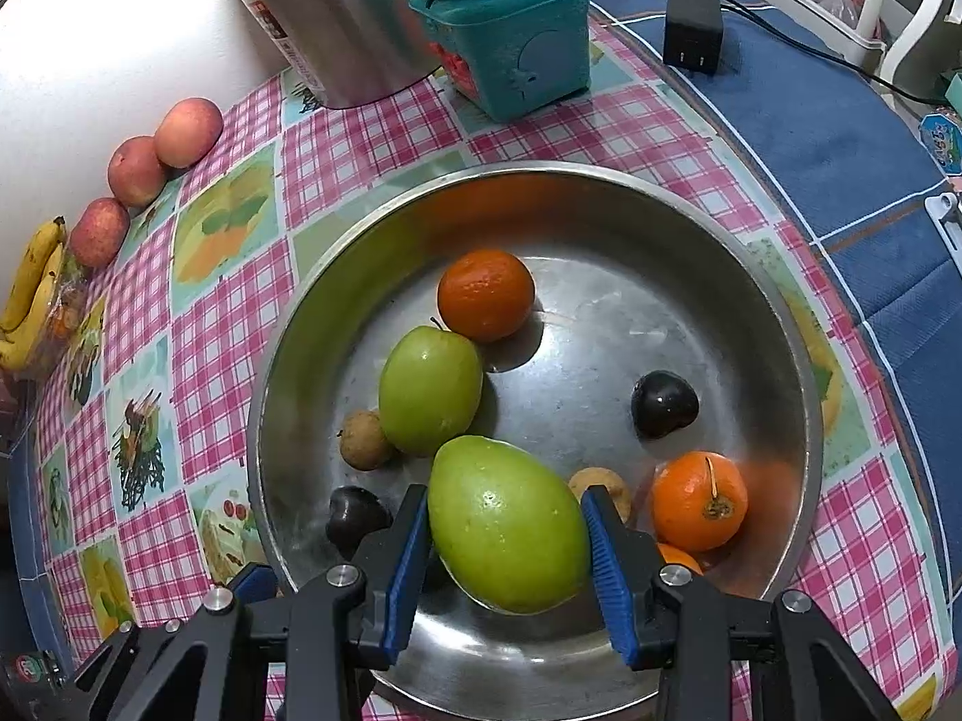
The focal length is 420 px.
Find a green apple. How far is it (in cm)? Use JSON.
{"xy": [506, 522], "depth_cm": 9.6}
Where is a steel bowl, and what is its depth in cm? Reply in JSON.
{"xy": [640, 283], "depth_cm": 17.6}
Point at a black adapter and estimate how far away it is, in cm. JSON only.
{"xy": [686, 47], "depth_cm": 18.5}
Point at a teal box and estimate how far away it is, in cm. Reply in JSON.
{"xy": [510, 38], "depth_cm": 15.4}
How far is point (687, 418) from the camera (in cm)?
14.9
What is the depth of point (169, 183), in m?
0.30
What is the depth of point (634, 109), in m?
0.20
